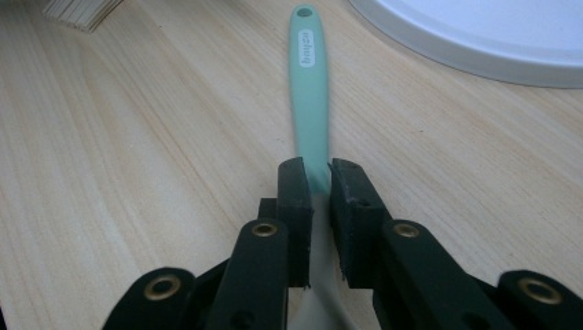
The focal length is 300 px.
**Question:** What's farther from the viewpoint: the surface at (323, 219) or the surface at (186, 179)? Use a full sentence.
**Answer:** Out of the surface at (323, 219) and the surface at (186, 179), the one further from the camera is the surface at (186, 179).

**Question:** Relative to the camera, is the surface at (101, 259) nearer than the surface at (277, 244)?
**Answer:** No.

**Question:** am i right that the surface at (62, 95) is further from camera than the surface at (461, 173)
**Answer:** Yes.

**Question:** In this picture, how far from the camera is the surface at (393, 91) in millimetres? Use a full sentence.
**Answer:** Measured from the camera, the surface at (393, 91) is 136 millimetres away.

